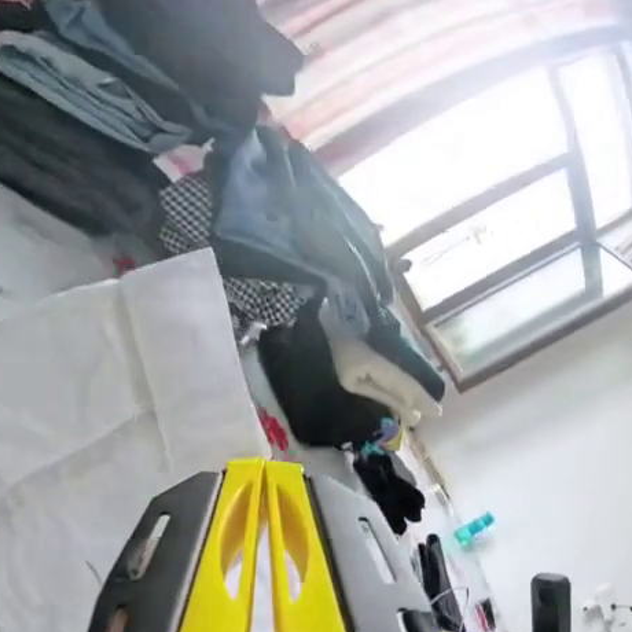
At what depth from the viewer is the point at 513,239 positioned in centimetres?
227.2

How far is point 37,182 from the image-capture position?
1.277 feet

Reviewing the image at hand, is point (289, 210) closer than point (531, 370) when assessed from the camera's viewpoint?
Yes

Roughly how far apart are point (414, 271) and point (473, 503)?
1.363m

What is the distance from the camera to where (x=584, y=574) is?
1.296 m

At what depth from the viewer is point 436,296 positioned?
2.435m

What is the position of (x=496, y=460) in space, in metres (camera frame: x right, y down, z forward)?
(1.040, 0.734, 1.961)

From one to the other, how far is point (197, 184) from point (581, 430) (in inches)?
84.14

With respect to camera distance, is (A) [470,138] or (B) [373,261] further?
(A) [470,138]

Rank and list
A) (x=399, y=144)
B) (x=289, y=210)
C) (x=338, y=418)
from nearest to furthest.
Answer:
(x=289, y=210)
(x=338, y=418)
(x=399, y=144)

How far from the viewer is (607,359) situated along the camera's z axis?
1922 mm

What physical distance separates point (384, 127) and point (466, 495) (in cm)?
186.2

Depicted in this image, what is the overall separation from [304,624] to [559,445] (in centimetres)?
226.1

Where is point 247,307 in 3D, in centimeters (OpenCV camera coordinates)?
(-10.7, -1.7, 62.4)

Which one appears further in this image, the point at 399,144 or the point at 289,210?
the point at 399,144

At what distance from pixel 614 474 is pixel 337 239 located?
76.95 inches

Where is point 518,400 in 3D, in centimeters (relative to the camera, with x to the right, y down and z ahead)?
(119.6, 41.0, 210.1)

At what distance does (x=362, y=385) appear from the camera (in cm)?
71.4

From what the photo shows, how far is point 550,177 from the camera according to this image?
6.831 feet

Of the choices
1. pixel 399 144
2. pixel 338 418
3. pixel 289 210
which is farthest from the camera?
pixel 399 144

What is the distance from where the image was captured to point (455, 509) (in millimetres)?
1924

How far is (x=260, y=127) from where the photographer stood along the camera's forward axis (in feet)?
1.927

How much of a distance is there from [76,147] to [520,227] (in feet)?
7.789
